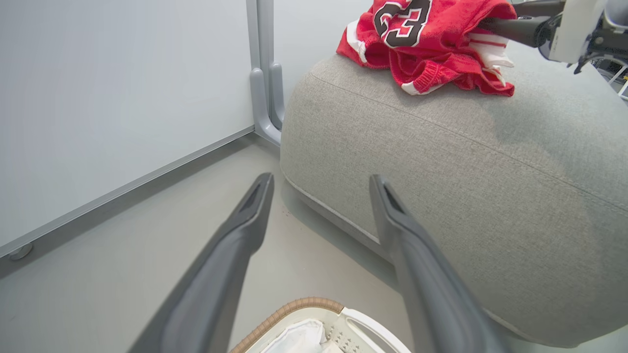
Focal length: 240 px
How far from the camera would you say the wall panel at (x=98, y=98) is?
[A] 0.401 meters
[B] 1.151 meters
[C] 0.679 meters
[A] 0.401 meters
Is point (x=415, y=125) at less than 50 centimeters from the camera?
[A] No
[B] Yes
[B] Yes
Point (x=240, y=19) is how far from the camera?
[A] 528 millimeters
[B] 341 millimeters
[A] 528 millimeters
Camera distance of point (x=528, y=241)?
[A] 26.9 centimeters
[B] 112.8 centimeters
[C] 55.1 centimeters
[A] 26.9 centimeters
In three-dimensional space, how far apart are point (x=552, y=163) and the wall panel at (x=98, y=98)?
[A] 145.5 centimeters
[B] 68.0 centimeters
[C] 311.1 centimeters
[B] 68.0 centimeters
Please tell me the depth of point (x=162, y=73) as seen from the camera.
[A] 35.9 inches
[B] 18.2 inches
[B] 18.2 inches
